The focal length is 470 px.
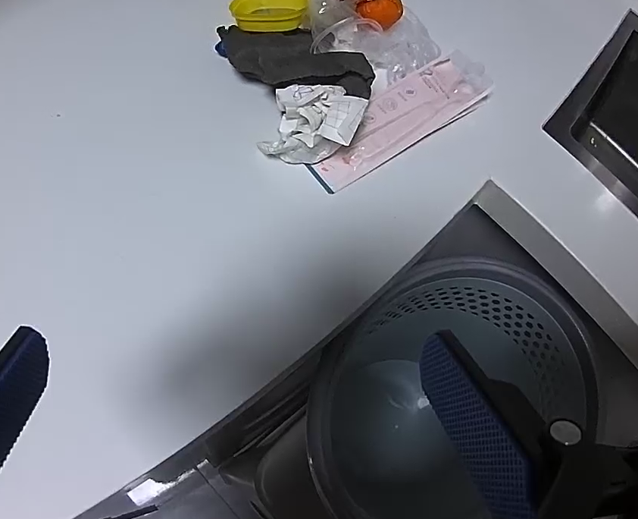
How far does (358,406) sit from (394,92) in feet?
1.213

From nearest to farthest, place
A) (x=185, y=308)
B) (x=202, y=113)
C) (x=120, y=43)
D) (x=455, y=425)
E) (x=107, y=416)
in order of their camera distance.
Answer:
(x=455, y=425) < (x=107, y=416) < (x=185, y=308) < (x=202, y=113) < (x=120, y=43)

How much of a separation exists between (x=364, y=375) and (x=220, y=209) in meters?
0.343

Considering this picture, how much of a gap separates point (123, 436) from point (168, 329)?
0.073 metres

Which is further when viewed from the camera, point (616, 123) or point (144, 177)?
point (616, 123)

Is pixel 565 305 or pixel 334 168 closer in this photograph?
pixel 334 168

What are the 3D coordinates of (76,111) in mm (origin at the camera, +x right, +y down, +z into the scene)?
(-204, -124, 341)

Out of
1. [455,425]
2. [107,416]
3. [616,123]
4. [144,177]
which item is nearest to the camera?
[455,425]

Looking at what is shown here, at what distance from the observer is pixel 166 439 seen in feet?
0.805

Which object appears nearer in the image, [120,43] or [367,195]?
[367,195]

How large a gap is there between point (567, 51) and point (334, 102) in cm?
35.2

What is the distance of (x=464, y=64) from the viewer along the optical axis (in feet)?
1.348

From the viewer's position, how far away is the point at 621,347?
13.25 inches

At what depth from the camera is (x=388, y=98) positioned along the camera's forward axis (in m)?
0.366

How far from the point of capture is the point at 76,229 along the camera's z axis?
0.966 ft

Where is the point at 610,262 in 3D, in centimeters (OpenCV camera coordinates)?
(24.4, 1.0, 33.3)

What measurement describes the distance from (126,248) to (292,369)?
136 millimetres

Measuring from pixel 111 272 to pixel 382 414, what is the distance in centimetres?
38.7

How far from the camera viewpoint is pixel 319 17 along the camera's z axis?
34.3 centimetres

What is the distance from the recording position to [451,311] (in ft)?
1.526

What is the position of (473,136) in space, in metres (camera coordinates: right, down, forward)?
(0.134, -0.099, 0.372)

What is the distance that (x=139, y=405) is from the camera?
25.1 centimetres

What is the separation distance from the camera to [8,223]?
0.289 meters
